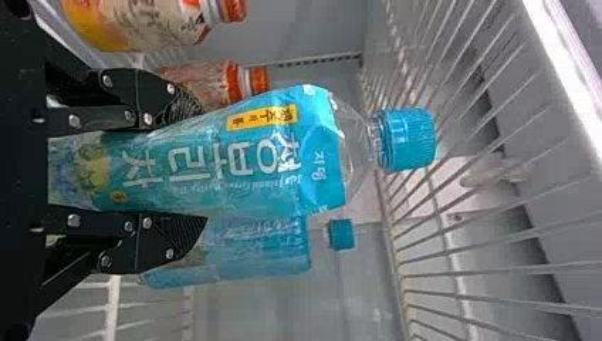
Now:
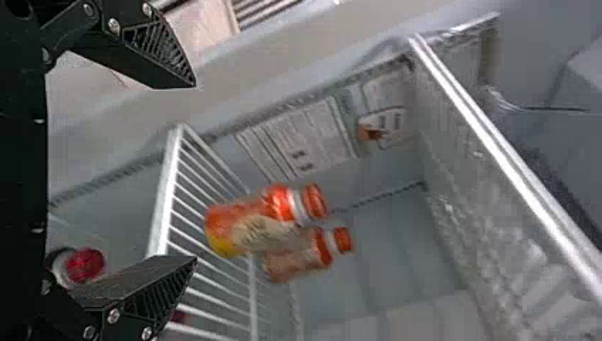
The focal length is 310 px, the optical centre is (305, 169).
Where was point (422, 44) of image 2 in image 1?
out of view
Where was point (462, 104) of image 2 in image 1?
out of view
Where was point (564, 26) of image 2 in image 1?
out of view
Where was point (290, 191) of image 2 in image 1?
out of view
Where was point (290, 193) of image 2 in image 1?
out of view
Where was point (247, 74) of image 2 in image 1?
out of view
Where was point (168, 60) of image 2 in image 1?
out of view
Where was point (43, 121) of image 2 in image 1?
on the gripper
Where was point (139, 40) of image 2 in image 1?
moved
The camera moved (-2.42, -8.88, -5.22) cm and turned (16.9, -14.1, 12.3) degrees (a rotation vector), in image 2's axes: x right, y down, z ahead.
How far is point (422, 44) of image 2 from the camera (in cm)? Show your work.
Match in image 1: out of view, so can't triangulate
Depth ≈ 30.2 cm
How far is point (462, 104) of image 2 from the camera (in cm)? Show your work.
Match in image 1: out of view, so can't triangulate
Depth ≈ 24.4 cm
